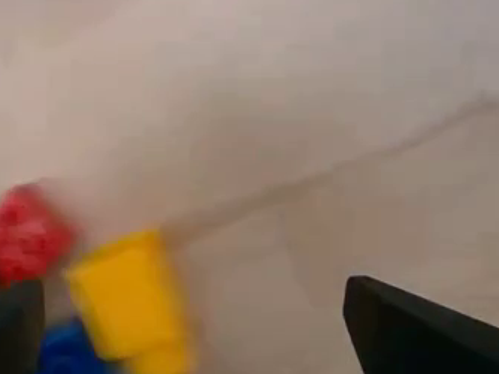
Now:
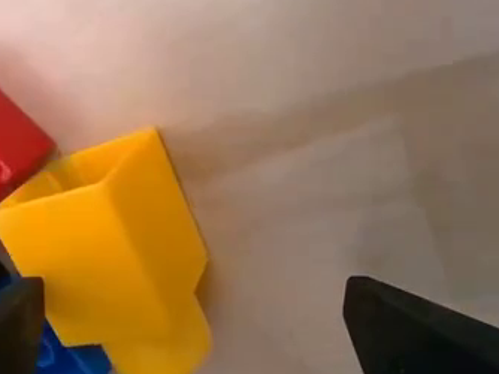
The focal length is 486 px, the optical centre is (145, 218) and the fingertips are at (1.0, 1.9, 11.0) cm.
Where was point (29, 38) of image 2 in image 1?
[73, 175]
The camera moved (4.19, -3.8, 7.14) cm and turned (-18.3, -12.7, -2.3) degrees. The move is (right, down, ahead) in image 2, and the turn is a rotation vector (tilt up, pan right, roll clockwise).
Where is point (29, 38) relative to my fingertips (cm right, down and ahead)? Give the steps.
Same point in image 1: (73, 175)
Lens distortion: small
With the camera's turn undone = (73, 175) rotated by (18.3, 12.7, 2.3) degrees = (186, 8)
Parallax in x = 186 - 29 = 157 px
Pixels from centre = 186 - 145 = 41 px
Depth = (focal length * move right - pixels from centre * move ahead) / parallax = (486 * 4.19 - 41 * 7.14) / 157 = (2036.34 - 292.74) / 157 = 1743.6 / 157 = 11.1 cm
Right of the camera = (x - centre x) * depth / focal length = (29 - 145) * 11.1 / 486 = -2.6 cm
Down from the camera = (y - centre y) * depth / focal length = (38 - 218) * 11.1 / 486 = -4.1 cm
Offset = (right, down, depth) - fingertips = (-2.6, -4.1, 11.1) - (1.0, 1.9, 11.0) = (-3.6, -6.0, 0.1) cm
Between the fingers? no
